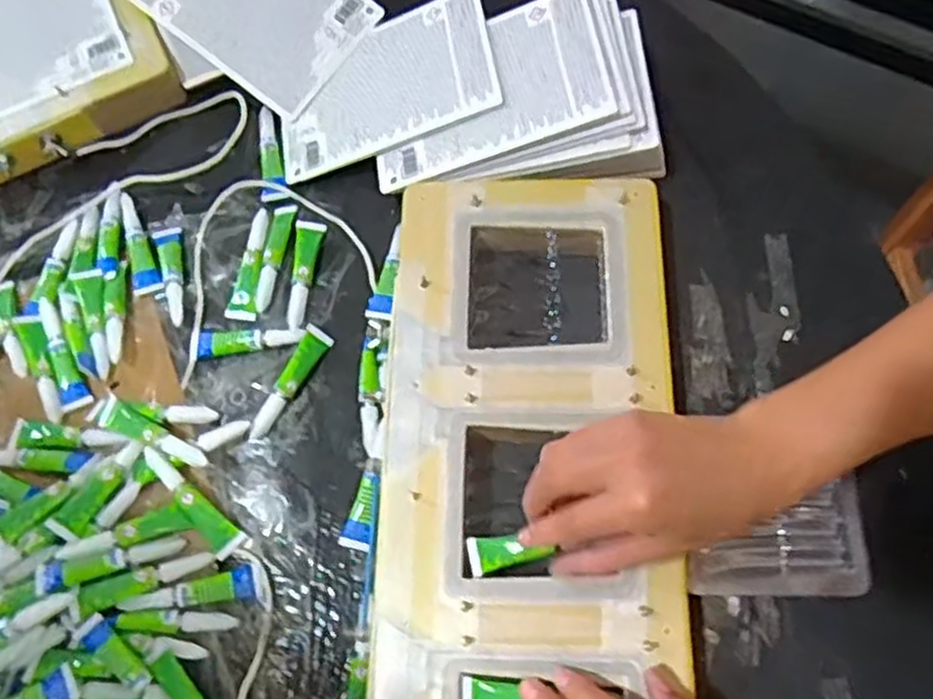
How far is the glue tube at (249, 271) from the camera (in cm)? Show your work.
Edge pixels: (259, 208), (244, 321)
True span ≈ 8.1 cm
Span in pixels = √((259 - 244)² + (321 - 208)²) = 114 px
Focal length ≈ 760 px
Distance = focal length × true span / span in pixels = 760 × 8.1 / 114 = 54.0 cm
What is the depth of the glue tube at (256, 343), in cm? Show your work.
Edge pixels: (198, 344), (299, 340)
True span ≈ 6.9 cm
Span in pixels = √((299 - 198)² + (344 - 340)²) = 101 px
Distance = focal length × true span / span in pixels = 760 × 6.9 / 101 = 51.9 cm
